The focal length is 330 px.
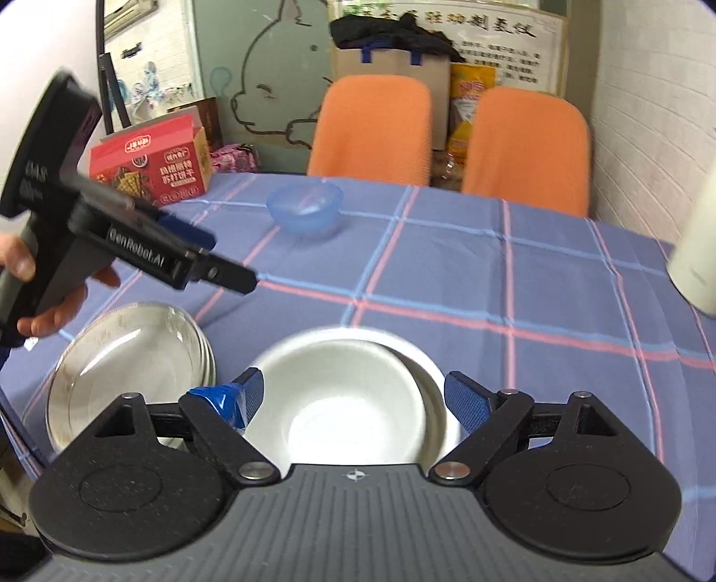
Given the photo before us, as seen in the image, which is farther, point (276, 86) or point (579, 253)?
point (276, 86)

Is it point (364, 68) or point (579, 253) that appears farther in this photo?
point (364, 68)

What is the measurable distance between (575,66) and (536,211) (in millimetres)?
1005

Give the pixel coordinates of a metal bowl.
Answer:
(436, 381)

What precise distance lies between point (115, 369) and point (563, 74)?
1.51m

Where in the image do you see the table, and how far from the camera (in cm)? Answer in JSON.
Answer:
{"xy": [537, 286], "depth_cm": 33.4}

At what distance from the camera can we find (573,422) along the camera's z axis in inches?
2.71

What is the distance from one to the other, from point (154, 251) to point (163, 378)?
0.512 feet

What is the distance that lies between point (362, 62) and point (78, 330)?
1.17 metres

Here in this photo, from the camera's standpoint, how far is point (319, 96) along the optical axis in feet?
4.42

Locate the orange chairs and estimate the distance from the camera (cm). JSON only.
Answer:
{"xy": [372, 125], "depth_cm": 86.0}

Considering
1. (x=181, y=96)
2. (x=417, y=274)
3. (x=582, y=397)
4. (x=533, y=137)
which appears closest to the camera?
(x=582, y=397)

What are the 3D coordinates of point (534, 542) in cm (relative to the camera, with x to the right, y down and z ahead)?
(2.6, 3.8, 3.4)

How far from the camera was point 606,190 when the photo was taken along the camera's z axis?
84.0 centimetres

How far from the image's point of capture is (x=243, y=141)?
5.278 ft

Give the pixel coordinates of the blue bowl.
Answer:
[307,210]

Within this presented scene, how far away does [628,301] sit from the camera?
0.31 m

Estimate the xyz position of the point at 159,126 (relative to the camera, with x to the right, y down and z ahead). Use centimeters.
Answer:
(-35.6, -29.7, 46.9)

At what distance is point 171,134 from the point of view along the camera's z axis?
475 millimetres

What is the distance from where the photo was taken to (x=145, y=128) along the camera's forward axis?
1.522 ft

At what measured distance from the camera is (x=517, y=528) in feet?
0.12
